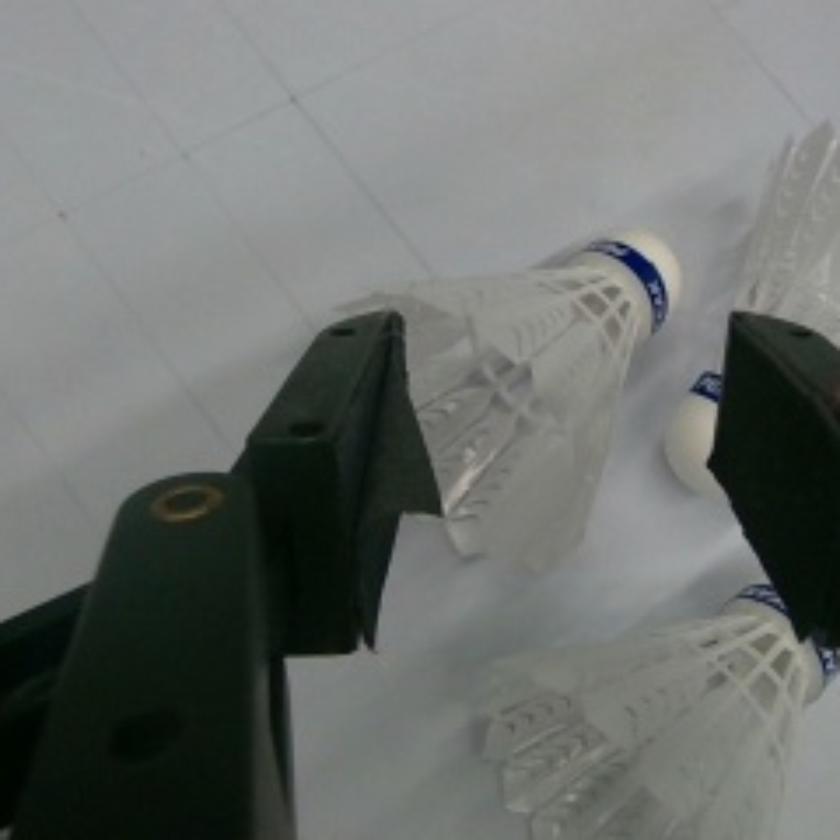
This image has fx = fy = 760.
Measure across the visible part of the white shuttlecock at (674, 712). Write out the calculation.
True size ≈ 6.3 cm
Edge pixels: (484, 712), (799, 712)
Size in the image = 799 − 484 = 315 px
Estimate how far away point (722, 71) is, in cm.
21.6
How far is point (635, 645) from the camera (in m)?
0.14
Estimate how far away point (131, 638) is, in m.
0.06
